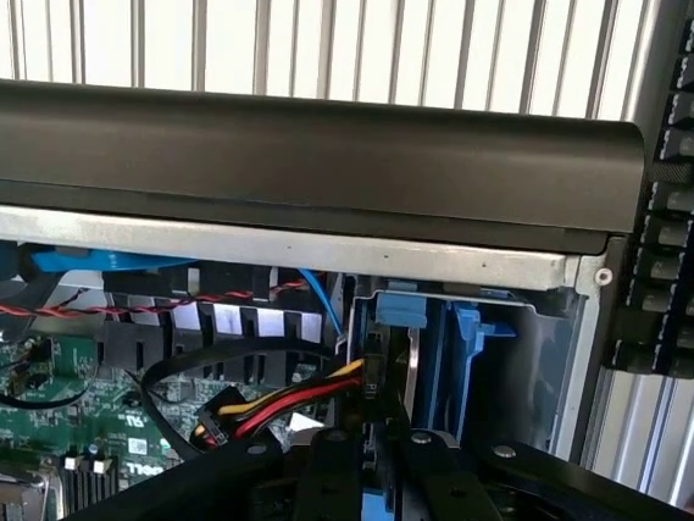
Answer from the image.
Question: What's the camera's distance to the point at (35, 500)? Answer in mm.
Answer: 335 millimeters.

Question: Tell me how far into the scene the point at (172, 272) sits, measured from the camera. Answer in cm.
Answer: It's about 20.4 centimeters away.

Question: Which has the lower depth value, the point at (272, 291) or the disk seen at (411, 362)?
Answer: The disk seen at (411, 362) sits closer.

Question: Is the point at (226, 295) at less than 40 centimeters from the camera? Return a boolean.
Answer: True

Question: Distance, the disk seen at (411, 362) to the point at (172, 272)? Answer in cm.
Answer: Just about 10.9 centimeters.

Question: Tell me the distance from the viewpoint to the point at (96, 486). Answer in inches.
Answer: It's roughly 13.0 inches from the lens.

